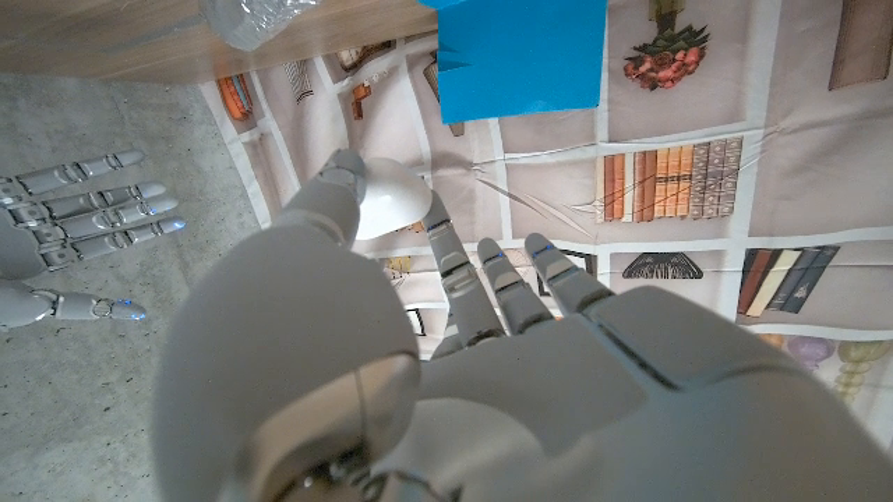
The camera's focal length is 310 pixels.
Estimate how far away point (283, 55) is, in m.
0.579
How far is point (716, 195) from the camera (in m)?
0.463
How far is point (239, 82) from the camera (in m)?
0.742
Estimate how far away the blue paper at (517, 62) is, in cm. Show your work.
Real span ≈ 20.9 cm
Opposite edges: (438, 62), (600, 62)
Span in the image = 600 - 438 = 162 px
Depth = focal length * real span / span in the image = 310 * 20.9 / 162 = 40.0 cm
